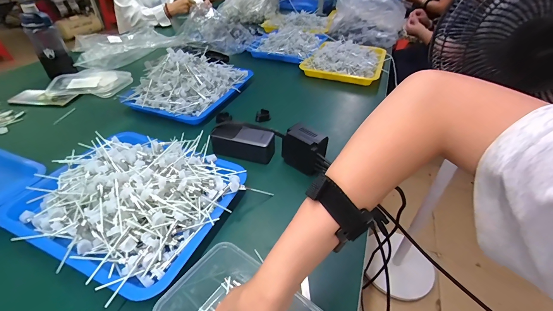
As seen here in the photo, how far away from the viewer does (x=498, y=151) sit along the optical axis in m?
0.18

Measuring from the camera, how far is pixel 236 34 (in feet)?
3.54

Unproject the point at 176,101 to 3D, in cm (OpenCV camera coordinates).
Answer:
(-25.5, -13.8, 65.9)

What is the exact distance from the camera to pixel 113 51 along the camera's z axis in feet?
2.73

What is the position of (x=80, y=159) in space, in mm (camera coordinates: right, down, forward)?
(-375, 7, 497)

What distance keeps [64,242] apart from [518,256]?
535 mm

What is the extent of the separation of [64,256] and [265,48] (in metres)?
0.90

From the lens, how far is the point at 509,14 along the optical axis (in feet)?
1.29

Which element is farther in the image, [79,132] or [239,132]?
[79,132]

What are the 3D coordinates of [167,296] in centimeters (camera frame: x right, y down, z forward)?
(-12.1, 15.6, 28.7)

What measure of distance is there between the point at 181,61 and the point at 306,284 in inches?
23.77

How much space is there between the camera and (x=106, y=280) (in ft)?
1.08

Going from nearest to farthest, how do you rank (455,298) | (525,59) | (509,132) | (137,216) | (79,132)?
1. (509,132)
2. (137,216)
3. (525,59)
4. (79,132)
5. (455,298)

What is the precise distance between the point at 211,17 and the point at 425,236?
1.24 m

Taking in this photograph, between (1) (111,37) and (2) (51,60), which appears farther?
(1) (111,37)

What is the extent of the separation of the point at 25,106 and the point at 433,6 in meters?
2.75

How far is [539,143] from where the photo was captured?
0.17 m

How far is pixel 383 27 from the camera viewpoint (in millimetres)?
1200

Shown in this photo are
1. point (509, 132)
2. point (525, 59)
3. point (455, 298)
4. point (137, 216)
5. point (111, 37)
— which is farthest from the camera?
point (111, 37)

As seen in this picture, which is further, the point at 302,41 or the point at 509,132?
the point at 302,41

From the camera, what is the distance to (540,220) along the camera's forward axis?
16.8cm

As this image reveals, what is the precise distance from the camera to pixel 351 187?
0.21 metres

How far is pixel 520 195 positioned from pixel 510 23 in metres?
0.38
